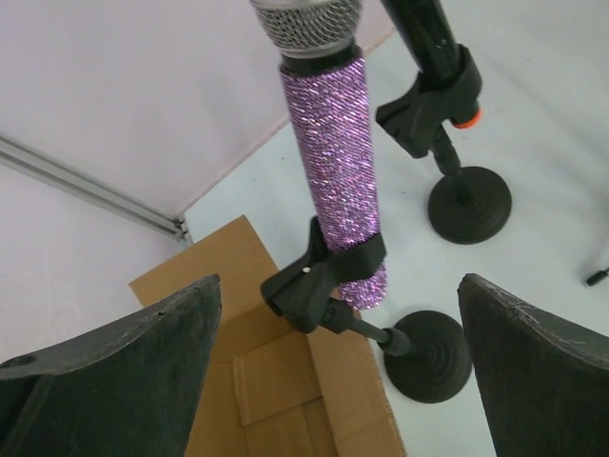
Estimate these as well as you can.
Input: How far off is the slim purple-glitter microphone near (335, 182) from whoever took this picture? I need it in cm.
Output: Its depth is about 22.3 cm.
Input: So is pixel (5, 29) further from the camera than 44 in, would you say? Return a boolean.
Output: false
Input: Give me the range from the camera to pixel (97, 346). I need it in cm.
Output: Maybe 8.6 cm.
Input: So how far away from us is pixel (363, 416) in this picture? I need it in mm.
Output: Roughly 348 mm from the viewpoint.
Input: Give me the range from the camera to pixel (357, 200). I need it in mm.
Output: Estimated at 234 mm.
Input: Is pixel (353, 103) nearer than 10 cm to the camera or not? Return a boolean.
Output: false
